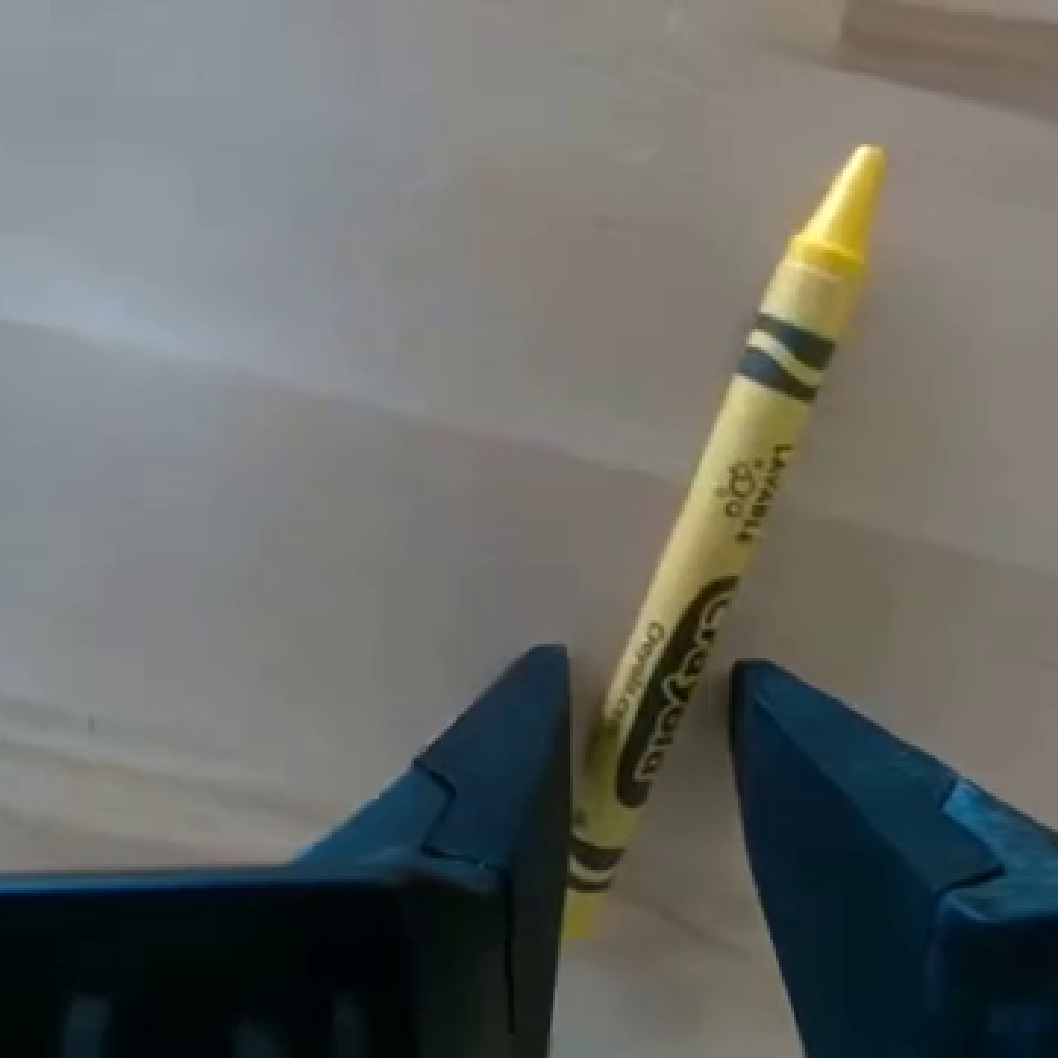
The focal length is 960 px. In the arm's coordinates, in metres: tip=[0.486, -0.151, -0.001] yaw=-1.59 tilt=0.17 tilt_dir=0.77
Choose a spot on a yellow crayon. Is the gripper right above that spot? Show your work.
Yellow crayon: at (721, 530)
Spot straight below the gripper: (674, 690)
Offset right in the image ~ 0.005 m
Offset up in the image ~ 0.020 m
Image right, in the arm's axes = (cos(yaw), sin(yaw)) = (cos(-1.59), sin(-1.59)) = (-0.019, -1.000)
Image up, in the arm's axes = (-sin(yaw), cos(yaw)) = (1.000, -0.019)
Move = offset right * image right + offset up * image up = 0.005 * (-0.019, -1.000) + 0.020 * (1.000, -0.019) = (0.020, -0.005) m
Goal = tip + move = (0.486, -0.151) + (0.020, -0.005) = (0.506, -0.156) m
Distance to move = sqrt(0.020**2 + (-0.005)**2) = 0.021 m
Lined up (within 0.02 m)? 0.021 >= 0.02, so no
